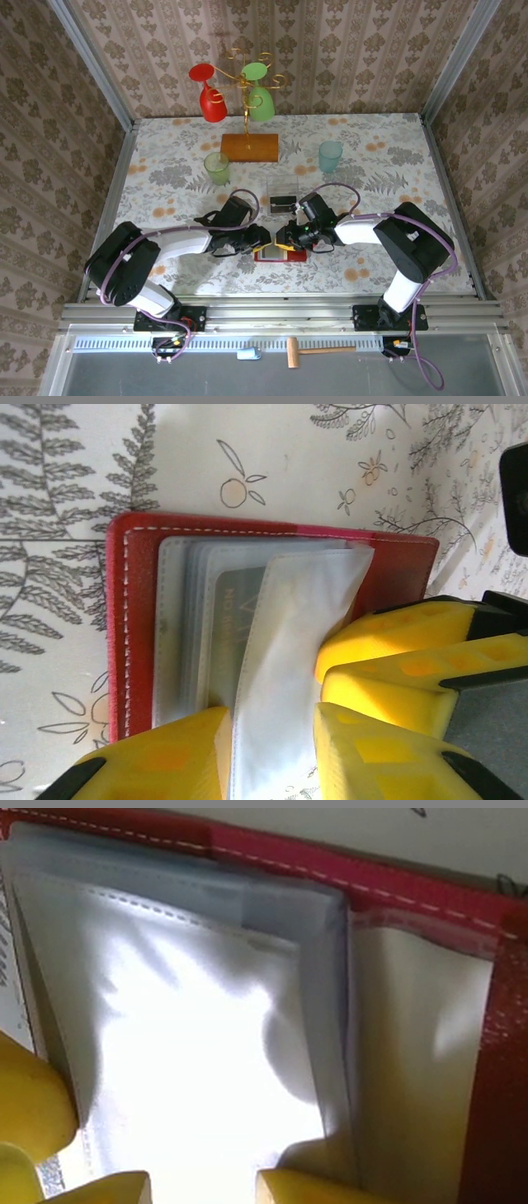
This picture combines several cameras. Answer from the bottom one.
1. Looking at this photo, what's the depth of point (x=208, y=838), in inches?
3
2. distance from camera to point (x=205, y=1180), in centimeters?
11
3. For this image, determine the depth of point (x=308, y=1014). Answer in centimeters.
8
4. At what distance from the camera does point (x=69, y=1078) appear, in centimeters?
13
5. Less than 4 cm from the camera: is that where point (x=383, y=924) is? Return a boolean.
False
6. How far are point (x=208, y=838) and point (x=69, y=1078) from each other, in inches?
3
